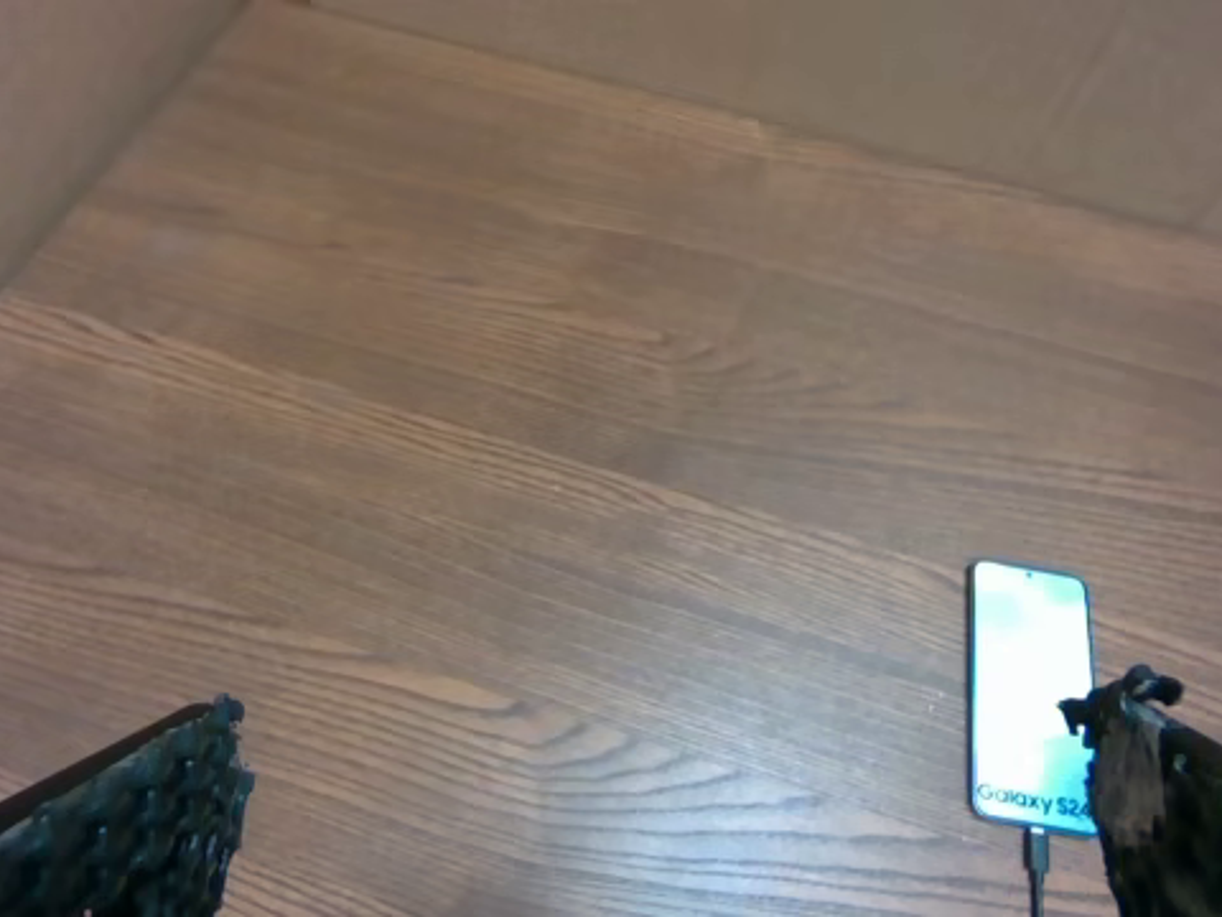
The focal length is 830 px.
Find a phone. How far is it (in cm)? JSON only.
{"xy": [1029, 602], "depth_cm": 53.0}
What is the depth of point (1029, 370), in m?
0.622
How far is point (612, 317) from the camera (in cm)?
61.8
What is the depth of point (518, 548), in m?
0.529
